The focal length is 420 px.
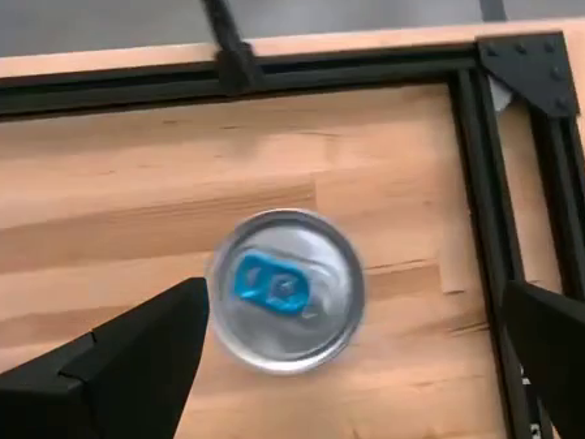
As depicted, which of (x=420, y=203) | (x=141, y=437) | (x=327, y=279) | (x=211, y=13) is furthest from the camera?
(x=420, y=203)

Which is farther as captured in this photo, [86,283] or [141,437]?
[86,283]

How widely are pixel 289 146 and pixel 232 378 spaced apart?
0.497 feet

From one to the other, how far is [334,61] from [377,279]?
0.476 ft

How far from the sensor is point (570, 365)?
0.255 feet

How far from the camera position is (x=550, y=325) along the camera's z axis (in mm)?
83

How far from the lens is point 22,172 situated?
0.280 metres

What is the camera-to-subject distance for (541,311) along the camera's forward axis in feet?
0.282

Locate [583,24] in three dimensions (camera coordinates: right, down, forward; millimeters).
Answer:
(210, -142, 288)

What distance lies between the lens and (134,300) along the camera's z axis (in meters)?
0.268

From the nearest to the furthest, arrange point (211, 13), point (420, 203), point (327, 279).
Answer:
point (327, 279) < point (211, 13) < point (420, 203)

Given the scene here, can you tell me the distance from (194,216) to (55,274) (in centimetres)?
9.1

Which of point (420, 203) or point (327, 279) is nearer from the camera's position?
point (327, 279)

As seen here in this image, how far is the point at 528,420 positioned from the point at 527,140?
181 millimetres

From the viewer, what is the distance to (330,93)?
11.30 inches

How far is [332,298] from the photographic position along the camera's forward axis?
13.5 centimetres

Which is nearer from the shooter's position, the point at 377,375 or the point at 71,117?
the point at 377,375

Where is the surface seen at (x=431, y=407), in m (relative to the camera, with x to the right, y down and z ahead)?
(0.088, 0.118, 0.257)

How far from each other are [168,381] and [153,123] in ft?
0.757

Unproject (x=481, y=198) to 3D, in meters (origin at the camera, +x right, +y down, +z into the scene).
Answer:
(0.122, -0.013, 0.263)

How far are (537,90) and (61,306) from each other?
33.1 centimetres

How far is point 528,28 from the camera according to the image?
290 mm

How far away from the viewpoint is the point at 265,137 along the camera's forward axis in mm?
282
